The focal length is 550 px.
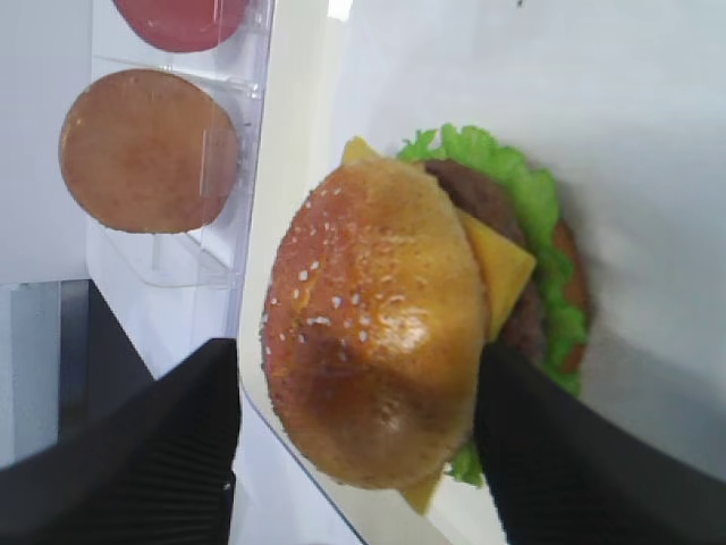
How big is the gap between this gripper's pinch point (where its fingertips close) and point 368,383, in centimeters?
0.9

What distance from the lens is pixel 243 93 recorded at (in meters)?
0.339

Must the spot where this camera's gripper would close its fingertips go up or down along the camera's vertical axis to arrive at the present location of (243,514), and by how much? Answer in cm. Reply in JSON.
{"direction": "down", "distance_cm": 15.6}

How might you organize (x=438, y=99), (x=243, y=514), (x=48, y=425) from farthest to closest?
(x=48, y=425), (x=243, y=514), (x=438, y=99)

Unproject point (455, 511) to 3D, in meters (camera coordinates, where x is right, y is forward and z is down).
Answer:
(0.034, 0.213, 0.098)

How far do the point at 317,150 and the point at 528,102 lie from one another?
0.130 metres

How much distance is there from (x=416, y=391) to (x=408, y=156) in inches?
3.86

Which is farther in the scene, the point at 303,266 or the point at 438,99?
the point at 438,99

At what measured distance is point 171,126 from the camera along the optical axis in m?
0.319

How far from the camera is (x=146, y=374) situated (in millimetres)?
578

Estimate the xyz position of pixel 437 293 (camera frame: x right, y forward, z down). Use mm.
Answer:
(16, 125, 9)

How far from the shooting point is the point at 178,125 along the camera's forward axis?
0.320 m

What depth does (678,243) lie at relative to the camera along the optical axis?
0.145 meters

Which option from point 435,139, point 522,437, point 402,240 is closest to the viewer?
point 522,437

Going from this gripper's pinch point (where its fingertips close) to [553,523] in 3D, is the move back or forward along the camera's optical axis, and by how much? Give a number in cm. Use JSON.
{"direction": "back", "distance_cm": 4.2}

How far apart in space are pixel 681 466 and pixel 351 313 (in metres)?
0.075

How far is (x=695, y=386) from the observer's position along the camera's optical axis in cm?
14.3

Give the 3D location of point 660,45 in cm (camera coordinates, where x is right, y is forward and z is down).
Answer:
(7.7, 14.7, -5.5)

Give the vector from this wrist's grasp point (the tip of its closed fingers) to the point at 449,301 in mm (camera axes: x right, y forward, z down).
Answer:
(19, 2, -15)

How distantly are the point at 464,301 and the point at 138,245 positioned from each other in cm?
48.9

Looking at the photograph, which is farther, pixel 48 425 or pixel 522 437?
pixel 48 425

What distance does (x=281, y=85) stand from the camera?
272 millimetres

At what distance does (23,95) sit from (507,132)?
26.72 inches

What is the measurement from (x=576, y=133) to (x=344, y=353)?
0.097m

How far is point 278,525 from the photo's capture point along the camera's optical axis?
346mm

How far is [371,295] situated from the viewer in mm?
129

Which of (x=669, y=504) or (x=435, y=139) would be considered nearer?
(x=669, y=504)
